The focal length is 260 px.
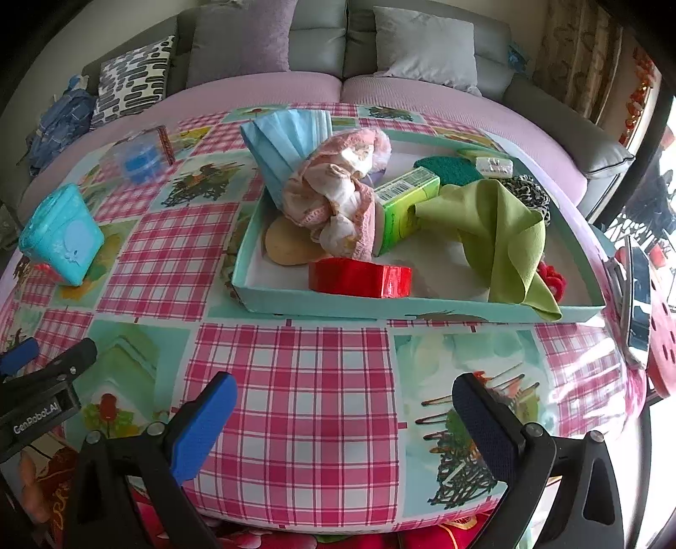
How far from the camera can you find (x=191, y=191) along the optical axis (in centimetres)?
23.1

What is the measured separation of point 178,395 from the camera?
0.12m

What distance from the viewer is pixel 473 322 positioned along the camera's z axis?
0.530 ft

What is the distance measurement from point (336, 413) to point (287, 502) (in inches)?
2.23

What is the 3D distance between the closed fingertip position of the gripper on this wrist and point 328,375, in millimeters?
15

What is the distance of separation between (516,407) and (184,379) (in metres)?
0.21

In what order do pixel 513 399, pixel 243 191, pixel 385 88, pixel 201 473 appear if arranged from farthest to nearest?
pixel 385 88, pixel 243 191, pixel 513 399, pixel 201 473

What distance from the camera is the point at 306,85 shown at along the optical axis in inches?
20.56

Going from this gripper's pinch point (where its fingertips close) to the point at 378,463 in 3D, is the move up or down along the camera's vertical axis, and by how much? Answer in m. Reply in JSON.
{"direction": "down", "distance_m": 0.048}

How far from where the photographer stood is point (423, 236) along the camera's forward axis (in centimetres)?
19.8

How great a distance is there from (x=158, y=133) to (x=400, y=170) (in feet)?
1.02

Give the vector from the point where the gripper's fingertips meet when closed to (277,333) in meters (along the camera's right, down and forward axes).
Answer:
(-0.041, -0.015, 0.025)

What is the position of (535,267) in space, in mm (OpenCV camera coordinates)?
(115, -18, 123)

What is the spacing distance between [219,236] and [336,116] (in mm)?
308

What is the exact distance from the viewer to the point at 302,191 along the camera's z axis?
15.3 cm

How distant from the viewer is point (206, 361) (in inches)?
5.46

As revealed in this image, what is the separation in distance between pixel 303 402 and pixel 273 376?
0.02 m

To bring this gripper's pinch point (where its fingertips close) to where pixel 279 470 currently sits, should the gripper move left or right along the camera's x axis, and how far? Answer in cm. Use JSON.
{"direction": "left", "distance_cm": 3.3}

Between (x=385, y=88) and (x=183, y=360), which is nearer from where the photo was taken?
(x=183, y=360)

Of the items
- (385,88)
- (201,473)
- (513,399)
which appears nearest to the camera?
(201,473)

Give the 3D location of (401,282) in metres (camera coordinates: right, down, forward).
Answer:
(0.029, -0.008, 0.128)

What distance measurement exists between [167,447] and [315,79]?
0.90m

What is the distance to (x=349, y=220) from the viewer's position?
140mm

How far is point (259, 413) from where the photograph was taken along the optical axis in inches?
4.86

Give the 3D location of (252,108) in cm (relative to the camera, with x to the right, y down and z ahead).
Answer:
(-17.4, -36.7, 38.1)

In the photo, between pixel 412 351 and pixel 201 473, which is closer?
pixel 201 473

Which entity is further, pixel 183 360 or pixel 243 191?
pixel 243 191
